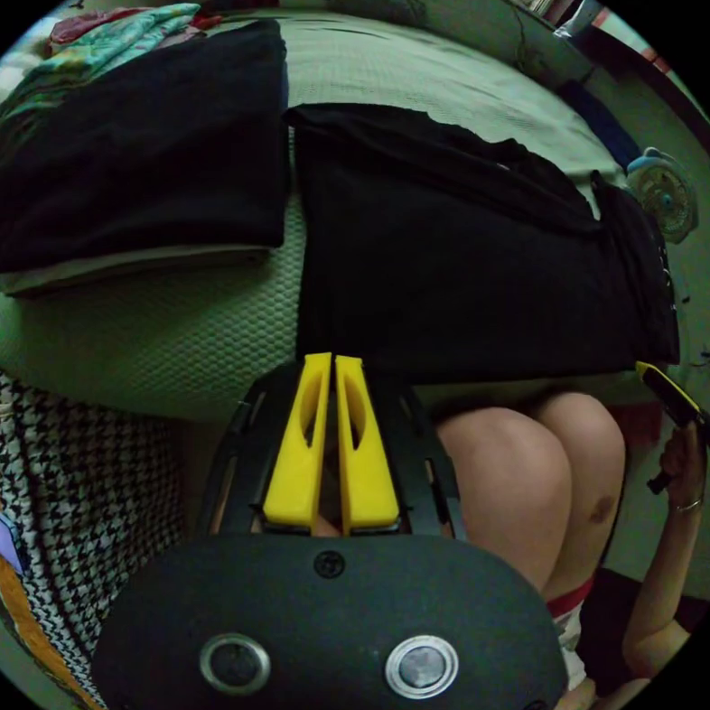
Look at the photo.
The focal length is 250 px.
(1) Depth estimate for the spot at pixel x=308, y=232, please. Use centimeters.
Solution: 31.3 cm
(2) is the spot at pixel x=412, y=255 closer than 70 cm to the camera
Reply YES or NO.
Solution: YES
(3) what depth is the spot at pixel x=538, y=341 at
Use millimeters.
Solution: 369 mm
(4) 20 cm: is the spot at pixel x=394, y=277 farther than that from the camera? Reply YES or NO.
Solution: YES
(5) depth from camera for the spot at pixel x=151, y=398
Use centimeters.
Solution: 29.1 cm
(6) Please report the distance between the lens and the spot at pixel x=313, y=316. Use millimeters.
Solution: 308 mm
